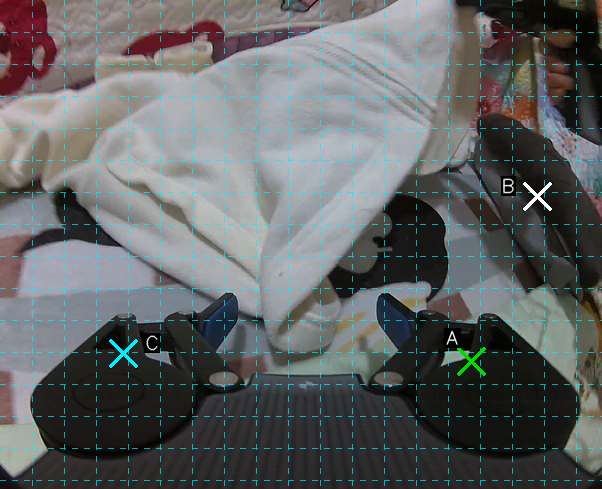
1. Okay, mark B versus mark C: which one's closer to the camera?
mark C
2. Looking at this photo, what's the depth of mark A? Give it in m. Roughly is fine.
0.06
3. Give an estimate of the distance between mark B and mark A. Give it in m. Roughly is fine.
0.41
